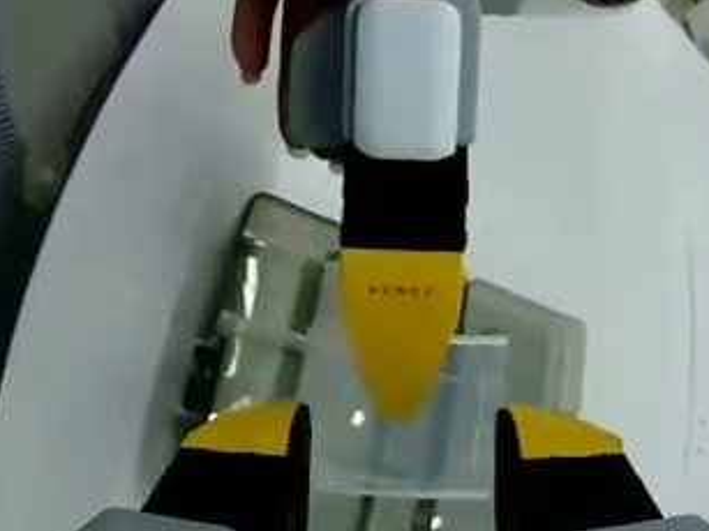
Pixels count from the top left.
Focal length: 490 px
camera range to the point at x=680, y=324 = 43 centimetres.
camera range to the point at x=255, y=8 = 13 centimetres.
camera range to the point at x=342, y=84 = 9 centimetres.
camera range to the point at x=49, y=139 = 21 centimetres.
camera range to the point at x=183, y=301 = 22 centimetres.
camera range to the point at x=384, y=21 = 8 centimetres.
